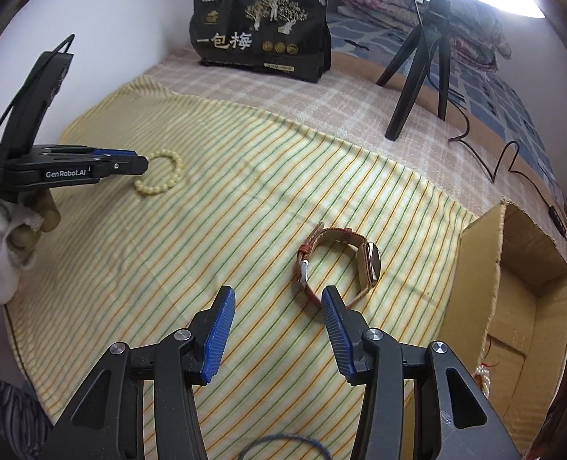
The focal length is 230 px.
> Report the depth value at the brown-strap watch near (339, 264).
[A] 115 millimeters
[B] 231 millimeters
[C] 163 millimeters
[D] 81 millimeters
[C]
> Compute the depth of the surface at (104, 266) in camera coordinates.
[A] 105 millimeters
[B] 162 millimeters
[B]
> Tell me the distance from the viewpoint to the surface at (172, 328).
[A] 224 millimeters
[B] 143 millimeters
[B]
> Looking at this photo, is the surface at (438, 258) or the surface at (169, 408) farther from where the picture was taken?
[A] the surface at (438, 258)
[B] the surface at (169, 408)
[A]
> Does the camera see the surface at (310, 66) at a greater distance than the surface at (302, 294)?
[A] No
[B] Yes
[B]
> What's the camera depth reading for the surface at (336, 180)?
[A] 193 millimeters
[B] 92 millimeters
[A]
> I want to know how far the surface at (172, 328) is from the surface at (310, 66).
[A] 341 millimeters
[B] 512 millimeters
[A]
